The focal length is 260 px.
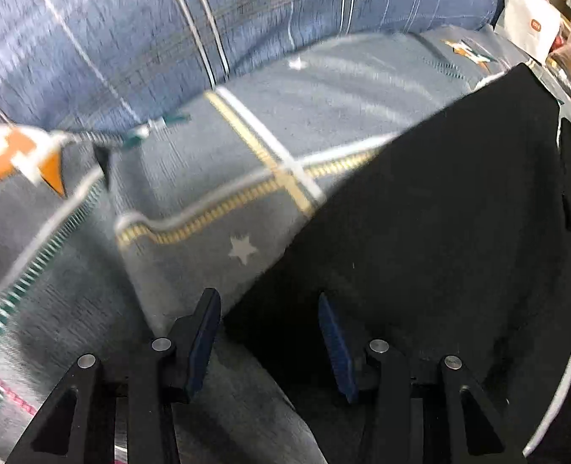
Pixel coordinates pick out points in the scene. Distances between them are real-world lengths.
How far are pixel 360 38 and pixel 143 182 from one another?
0.843ft

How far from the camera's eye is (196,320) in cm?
8.7

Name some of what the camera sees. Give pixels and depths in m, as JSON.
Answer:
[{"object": "grey bedsheet", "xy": [195, 161], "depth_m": 0.158}]

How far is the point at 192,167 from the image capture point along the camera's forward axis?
15.6cm

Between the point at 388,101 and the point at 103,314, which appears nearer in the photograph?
the point at 103,314

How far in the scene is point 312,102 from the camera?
0.564ft

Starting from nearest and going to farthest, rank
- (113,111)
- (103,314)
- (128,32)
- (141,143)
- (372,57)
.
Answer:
(103,314) < (128,32) < (113,111) < (141,143) < (372,57)

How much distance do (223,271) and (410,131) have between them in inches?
5.68

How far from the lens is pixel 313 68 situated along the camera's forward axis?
189 millimetres

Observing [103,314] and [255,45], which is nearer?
[103,314]

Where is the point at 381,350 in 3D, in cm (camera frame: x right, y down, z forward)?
(3.1, 3.7, 7.2)

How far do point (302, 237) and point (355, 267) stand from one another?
0.03m

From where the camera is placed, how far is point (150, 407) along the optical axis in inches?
1.83

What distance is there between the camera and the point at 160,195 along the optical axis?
147mm

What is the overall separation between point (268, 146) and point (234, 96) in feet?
0.20

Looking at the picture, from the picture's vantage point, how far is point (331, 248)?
118mm

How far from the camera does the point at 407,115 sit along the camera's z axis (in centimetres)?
16.5

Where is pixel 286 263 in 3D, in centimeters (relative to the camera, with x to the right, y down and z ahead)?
(0.0, 1.4, 11.7)
